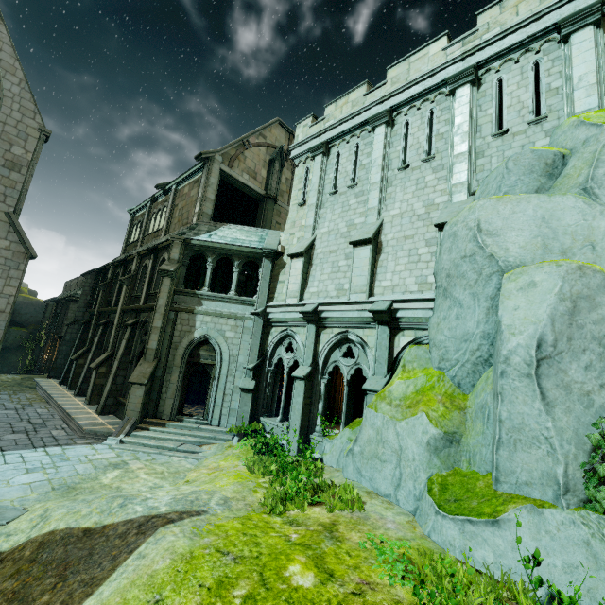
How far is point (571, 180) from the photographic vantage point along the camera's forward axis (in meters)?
7.08

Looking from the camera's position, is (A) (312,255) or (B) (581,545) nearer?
(B) (581,545)

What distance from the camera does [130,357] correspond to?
1551 cm

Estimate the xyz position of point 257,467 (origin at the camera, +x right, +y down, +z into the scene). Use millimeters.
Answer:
(-1380, 5070, 9297)

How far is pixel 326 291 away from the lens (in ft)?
41.2

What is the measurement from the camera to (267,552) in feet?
16.0

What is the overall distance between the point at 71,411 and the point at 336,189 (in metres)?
16.6

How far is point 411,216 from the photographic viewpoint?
10.9 m

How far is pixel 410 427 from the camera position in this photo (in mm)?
7055

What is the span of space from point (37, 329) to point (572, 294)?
178 ft

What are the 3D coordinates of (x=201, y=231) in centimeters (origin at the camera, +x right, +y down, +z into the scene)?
(-535, -379, 1606)

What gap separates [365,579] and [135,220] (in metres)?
28.1

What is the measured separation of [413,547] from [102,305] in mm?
23113

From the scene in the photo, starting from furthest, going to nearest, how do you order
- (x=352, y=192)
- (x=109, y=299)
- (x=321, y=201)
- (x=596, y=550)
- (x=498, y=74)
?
(x=109, y=299) → (x=321, y=201) → (x=352, y=192) → (x=498, y=74) → (x=596, y=550)

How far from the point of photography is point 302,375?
11.5 meters

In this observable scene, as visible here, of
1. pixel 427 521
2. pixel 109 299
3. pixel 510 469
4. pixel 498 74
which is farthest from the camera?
pixel 109 299

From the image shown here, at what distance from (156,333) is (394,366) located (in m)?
10.7

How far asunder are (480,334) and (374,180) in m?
7.91

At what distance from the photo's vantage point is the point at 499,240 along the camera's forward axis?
6.98 metres

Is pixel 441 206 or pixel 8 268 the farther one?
pixel 8 268

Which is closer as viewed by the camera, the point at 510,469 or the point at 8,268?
the point at 510,469

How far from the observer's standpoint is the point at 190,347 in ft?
47.1

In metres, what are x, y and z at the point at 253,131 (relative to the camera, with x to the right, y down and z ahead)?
(-3.19, -11.18, 19.83)
